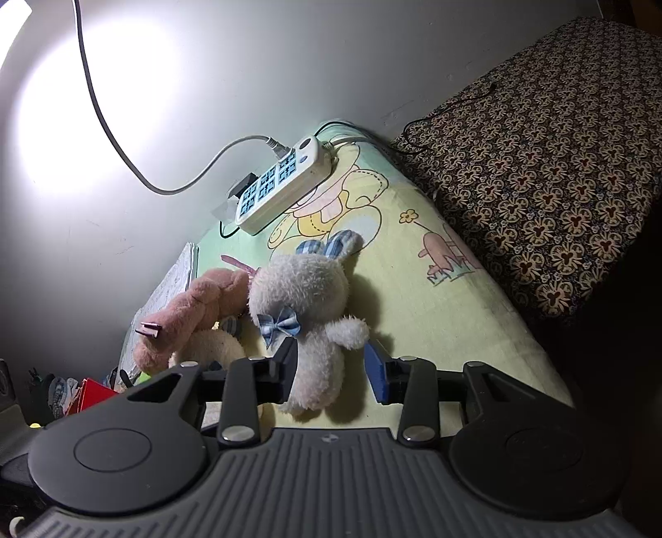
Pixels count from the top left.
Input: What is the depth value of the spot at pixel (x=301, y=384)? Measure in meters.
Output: 0.197 meters or so.
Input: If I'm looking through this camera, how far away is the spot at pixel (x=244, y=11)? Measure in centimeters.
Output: That's 36.8 centimeters.
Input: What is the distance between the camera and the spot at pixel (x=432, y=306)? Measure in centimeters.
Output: The spot at pixel (x=432, y=306) sits about 20.7 centimeters away.
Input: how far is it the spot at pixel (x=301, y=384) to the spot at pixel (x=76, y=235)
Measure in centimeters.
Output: Estimated: 67.6 centimeters.
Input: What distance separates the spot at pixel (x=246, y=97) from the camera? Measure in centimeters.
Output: About 47.4 centimeters.
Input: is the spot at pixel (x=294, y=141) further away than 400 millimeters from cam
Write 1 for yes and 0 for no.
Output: 1
